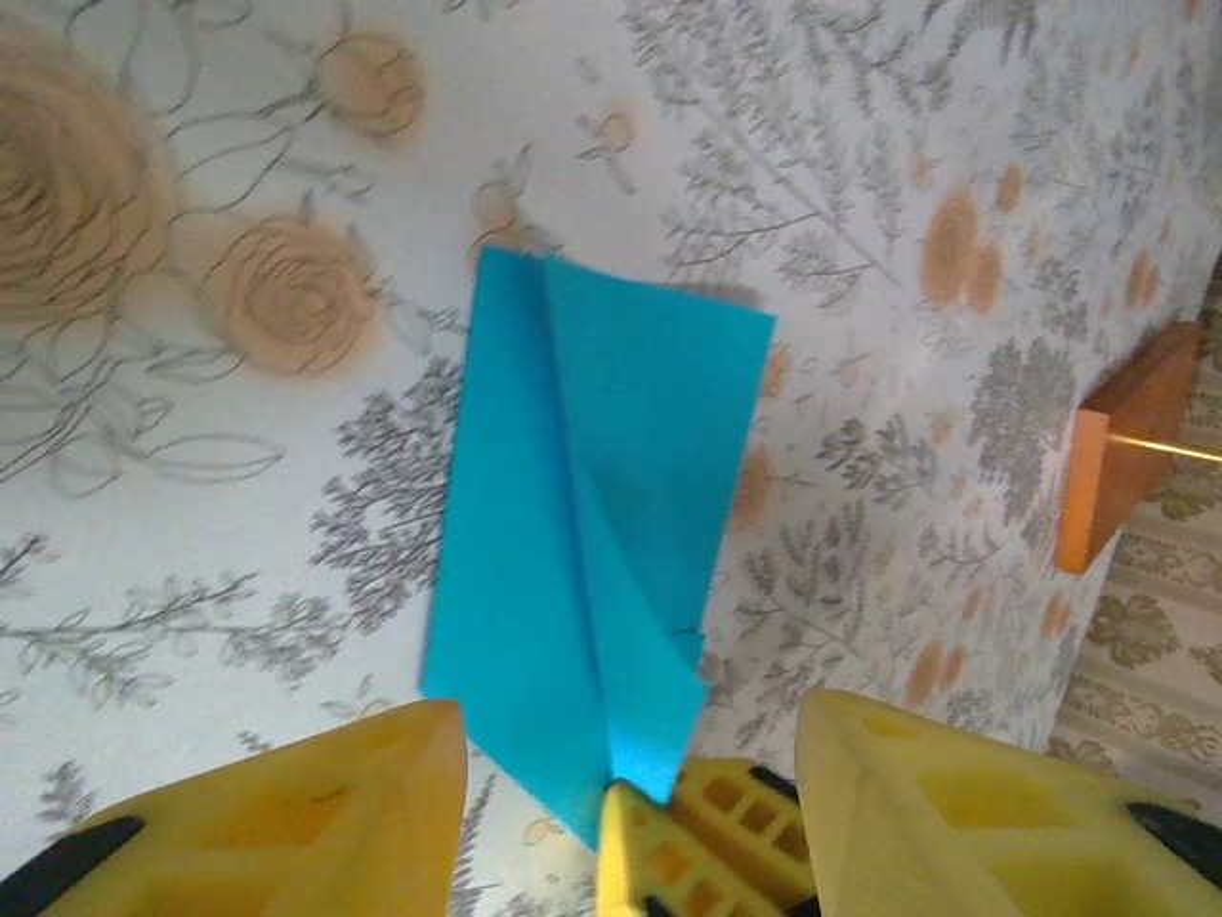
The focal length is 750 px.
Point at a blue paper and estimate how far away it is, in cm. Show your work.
Position in the image: (573, 497)
Edges: (531, 792), (628, 282)
Size in pixels = √((628 − 531)² + (792 − 282)²) = 519 px
True size ≈ 13.6 cm
Depth = focal length × true size ÷ size in pixels = 750 × 13.6 ÷ 519 = 19.7 cm
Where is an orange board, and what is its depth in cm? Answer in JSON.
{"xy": [1127, 459], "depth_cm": 50.7}
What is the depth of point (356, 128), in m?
0.130
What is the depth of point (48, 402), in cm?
10.9
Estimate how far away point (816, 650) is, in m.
0.298
